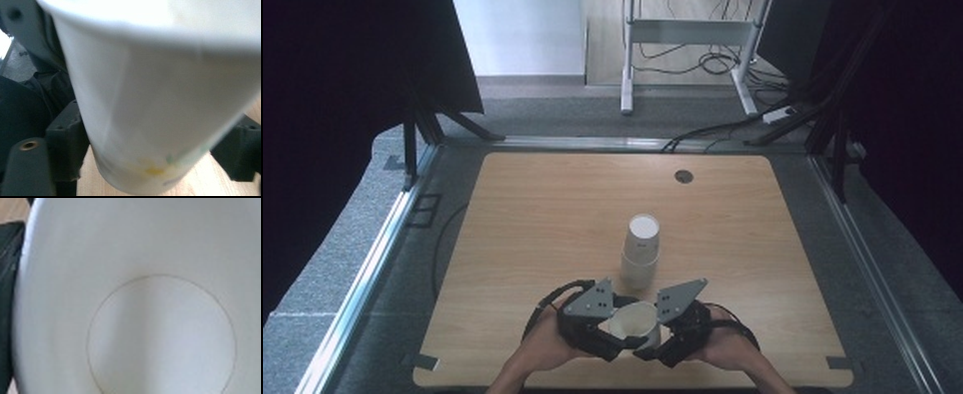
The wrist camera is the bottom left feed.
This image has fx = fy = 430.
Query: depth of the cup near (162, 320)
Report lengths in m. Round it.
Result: 0.13 meters.
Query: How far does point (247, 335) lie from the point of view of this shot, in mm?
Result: 111 millimeters.
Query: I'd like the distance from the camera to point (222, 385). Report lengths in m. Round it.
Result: 0.12 meters.
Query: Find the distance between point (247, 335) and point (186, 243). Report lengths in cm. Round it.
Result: 3 centimeters.
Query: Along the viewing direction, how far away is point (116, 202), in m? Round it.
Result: 0.11 meters.
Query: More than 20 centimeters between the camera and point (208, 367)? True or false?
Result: False.
